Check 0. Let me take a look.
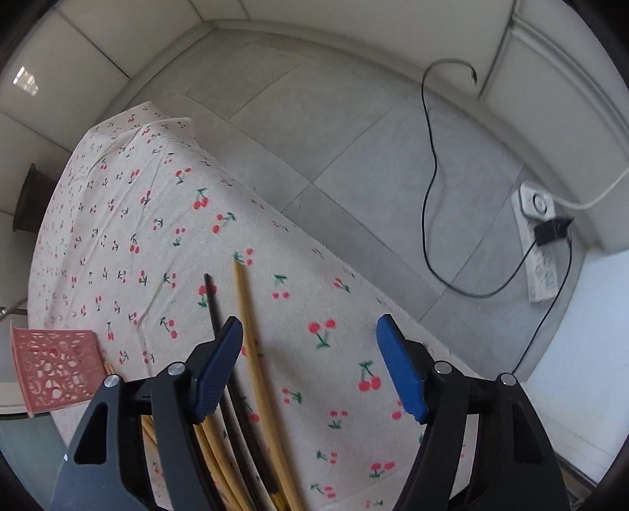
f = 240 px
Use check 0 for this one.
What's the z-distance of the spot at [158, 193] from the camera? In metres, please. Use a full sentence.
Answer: The photo places the spot at [158, 193] at a depth of 0.166 metres.
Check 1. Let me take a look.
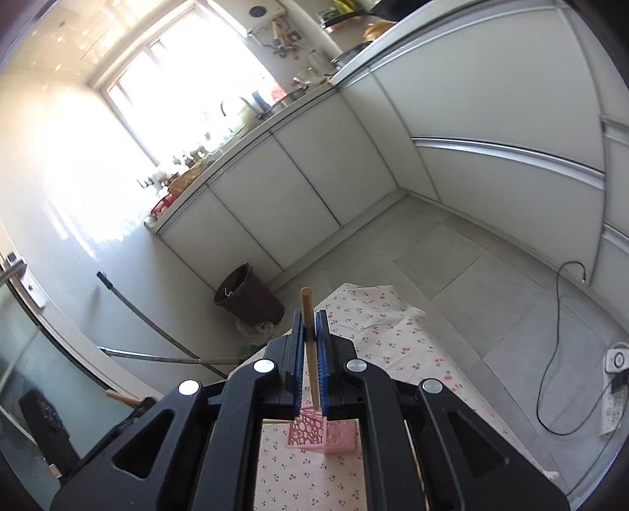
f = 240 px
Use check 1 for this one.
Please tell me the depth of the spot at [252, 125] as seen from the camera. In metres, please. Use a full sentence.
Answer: Seen from the camera, the spot at [252, 125] lies at a depth of 1.334 metres.
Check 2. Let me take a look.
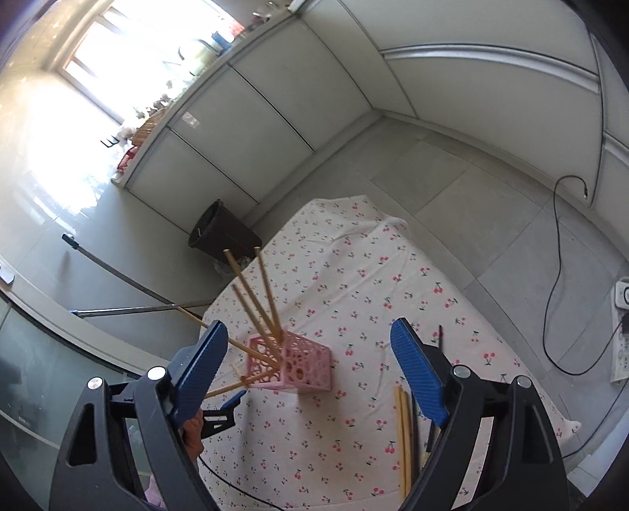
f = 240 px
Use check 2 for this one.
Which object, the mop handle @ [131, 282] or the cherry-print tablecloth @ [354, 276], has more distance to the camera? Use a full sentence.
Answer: Looking at the mop handle @ [131, 282] and the cherry-print tablecloth @ [354, 276], the one further back is the mop handle.
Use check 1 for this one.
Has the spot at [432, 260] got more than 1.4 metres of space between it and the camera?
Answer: no
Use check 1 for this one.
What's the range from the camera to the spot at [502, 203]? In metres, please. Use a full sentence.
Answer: From the lens, the spot at [502, 203] is about 0.537 metres away.
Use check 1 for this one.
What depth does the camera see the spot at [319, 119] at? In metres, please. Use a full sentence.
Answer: The camera is separated from the spot at [319, 119] by 1.043 metres.
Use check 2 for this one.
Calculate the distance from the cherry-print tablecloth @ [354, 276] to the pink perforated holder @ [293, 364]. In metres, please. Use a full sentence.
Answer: Taking depth into account, the cherry-print tablecloth @ [354, 276] and the pink perforated holder @ [293, 364] are 0.184 metres apart.
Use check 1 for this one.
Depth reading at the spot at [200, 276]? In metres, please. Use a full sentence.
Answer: The camera is separated from the spot at [200, 276] by 1.293 metres.
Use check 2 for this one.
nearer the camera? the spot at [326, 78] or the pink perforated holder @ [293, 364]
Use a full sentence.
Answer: Checking the spot at [326, 78] against the pink perforated holder @ [293, 364], the one with less depth is the pink perforated holder @ [293, 364].
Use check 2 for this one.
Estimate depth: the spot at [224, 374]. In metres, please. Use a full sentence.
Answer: In camera coordinates, the spot at [224, 374] has a depth of 0.474 metres.
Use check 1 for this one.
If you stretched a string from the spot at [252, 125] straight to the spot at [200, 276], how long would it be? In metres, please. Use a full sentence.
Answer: The distance of the spot at [252, 125] from the spot at [200, 276] is about 0.989 metres.
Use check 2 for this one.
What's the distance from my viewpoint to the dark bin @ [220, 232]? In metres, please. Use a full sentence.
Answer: The z-distance from the camera to the dark bin @ [220, 232] is 1.002 metres.
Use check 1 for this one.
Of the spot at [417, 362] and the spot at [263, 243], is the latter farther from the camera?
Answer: yes
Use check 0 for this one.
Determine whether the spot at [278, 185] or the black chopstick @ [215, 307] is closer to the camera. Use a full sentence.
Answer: Measured from the camera, the closer of the spot at [278, 185] and the black chopstick @ [215, 307] is the black chopstick @ [215, 307].
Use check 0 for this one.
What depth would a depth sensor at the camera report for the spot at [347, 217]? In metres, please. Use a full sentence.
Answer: The camera is separated from the spot at [347, 217] by 0.404 metres.
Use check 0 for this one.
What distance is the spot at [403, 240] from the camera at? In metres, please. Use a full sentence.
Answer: From where the picture was taken, the spot at [403, 240] is about 0.379 metres away.
